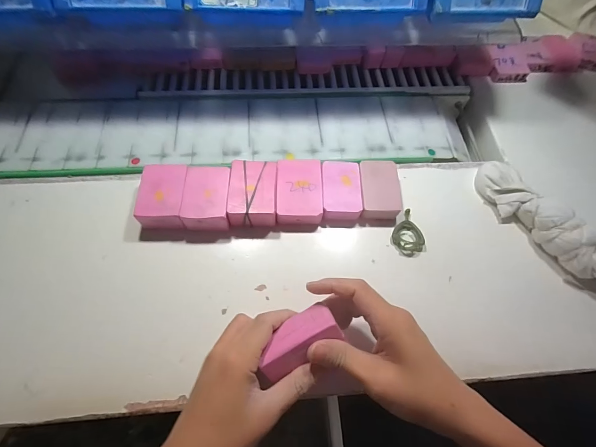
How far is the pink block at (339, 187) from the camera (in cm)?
38.2
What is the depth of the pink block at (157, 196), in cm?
36.2
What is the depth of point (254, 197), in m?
0.354
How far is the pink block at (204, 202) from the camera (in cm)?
36.2
